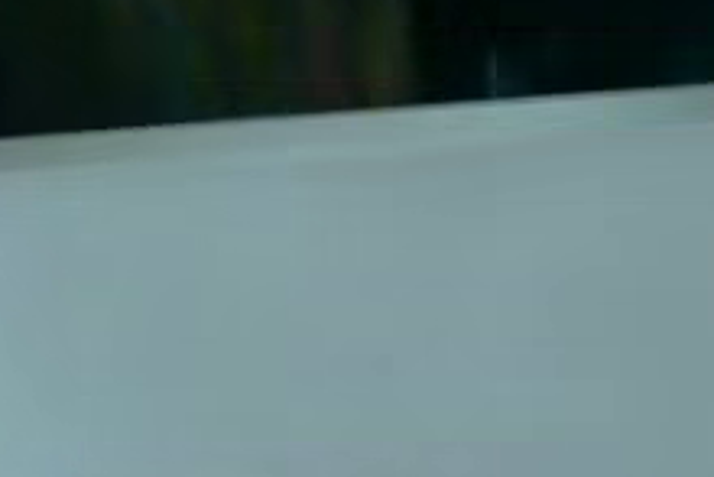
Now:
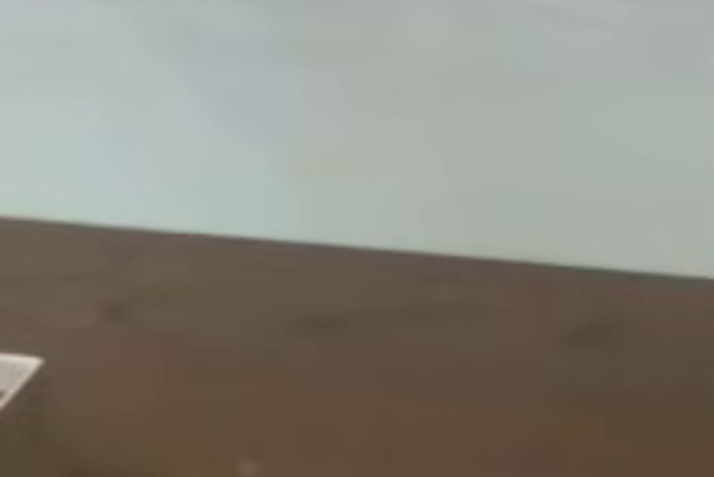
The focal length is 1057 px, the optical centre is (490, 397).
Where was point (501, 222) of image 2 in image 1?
out of view
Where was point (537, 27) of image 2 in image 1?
out of view
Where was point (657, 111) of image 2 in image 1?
out of view
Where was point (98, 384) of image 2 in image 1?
out of view
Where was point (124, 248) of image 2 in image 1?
out of view
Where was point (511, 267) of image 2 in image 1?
out of view
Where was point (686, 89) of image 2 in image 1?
out of view
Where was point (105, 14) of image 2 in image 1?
out of view
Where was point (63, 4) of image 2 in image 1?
out of view
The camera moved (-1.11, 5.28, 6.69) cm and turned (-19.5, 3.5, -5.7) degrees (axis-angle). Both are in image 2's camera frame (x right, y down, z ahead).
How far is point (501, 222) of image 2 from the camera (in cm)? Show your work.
Same point in image 1: out of view, so can't triangulate
Estimated depth ≈ 60.6 cm
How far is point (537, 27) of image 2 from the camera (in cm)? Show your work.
Same point in image 1: out of view, so can't triangulate
Estimated depth ≈ 54.4 cm
